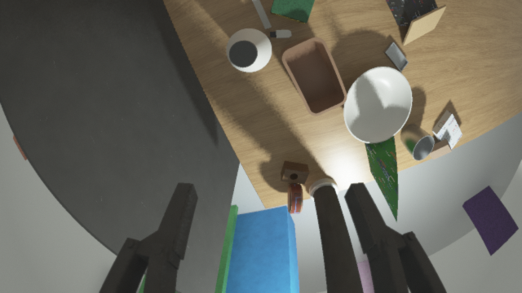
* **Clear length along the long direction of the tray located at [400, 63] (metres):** 0.061m
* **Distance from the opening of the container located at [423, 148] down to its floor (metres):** 0.068m
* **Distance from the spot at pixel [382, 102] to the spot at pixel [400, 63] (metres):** 0.108m
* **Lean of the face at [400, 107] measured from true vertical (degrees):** 44°
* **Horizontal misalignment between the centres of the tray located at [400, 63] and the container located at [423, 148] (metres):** 0.234m
